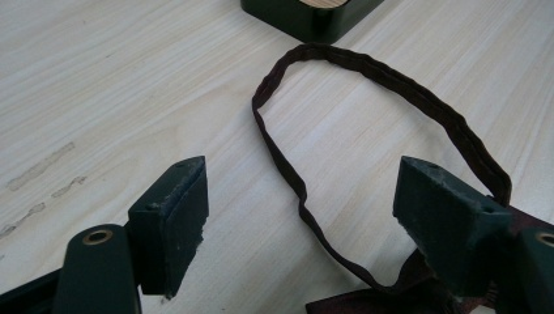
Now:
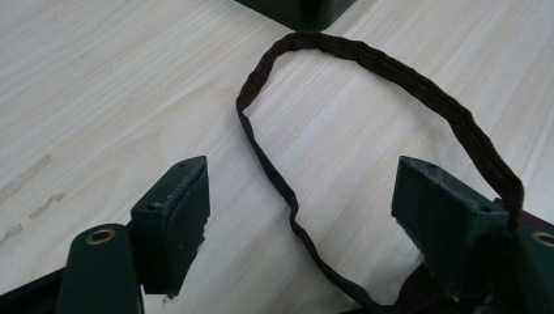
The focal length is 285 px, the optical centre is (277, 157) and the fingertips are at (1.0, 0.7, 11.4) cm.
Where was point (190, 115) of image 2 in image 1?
[207, 112]
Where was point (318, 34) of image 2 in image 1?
[326, 46]
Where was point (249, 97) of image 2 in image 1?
[262, 98]
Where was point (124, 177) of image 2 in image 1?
[143, 164]
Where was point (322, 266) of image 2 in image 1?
[329, 249]
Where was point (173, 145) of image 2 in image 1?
[190, 138]
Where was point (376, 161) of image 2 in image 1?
[378, 160]
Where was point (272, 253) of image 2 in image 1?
[281, 237]
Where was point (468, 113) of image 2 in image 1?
[462, 118]
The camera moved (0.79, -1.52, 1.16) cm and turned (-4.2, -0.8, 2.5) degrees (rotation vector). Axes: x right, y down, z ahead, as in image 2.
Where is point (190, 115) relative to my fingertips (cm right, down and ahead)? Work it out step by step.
Match in image 1: (207, 112)
Lens distortion: small
Corrected for the turn = (207, 112) rotated by (4.2, 0.8, -2.5) degrees = (208, 94)
Shift in y = 94 - 115 = -21 px
Pixels from centre = 94 - 157 = -63 px
Depth = (focal length * move down - pixels from centre * move ahead) / shift = (285 * (-1.52) - (-63) * 1.16) / (-21) = (-433.2 - (-73.08)) / (-21) = -360.12 / (-21) = 17.1 cm
Right of the camera = (x - centre x) * depth / focal length = (190 - 277) * 17.1 / 285 = -5.2 cm
Down from the camera = (y - centre y) * depth / focal length = (115 - 157) * 17.1 / 285 = -2.5 cm
Offset = (right, down, depth) - fingertips = (-5.2, -2.5, 17.1) - (1.0, 0.7, 11.4) = (-6.2, -3.2, 5.7) cm
If I closed now, would that point be between the fingertips? no
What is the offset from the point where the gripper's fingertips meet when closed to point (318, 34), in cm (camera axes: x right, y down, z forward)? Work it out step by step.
Match in image 1: (326, 46)
Lens distortion: small
Corrected for the turn = (326, 46) rotated by (4.2, 0.8, -2.5) degrees = (326, 19)
Shift in y = 19 - 34 = -15 px
Pixels from centre = 19 - 157 = -138 px
Depth = (focal length * move down - pixels from centre * move ahead) / shift = (285 * (-1.52) - (-138) * 1.16) / (-15) = (-433.2 - (-160.08)) / (-15) = -273.12 / (-15) = 18.2 cm
Right of the camera = (x - centre x) * depth / focal length = (318 - 277) * 18.2 / 285 = 2.6 cm
Down from the camera = (y - centre y) * depth / focal length = (34 - 157) * 18.2 / 285 = -7.9 cm
Offset = (right, down, depth) - fingertips = (2.6, -7.9, 18.2) - (1.0, 0.7, 11.4) = (1.6, -8.6, 6.8) cm
If I closed now, would that point be between the fingertips? no
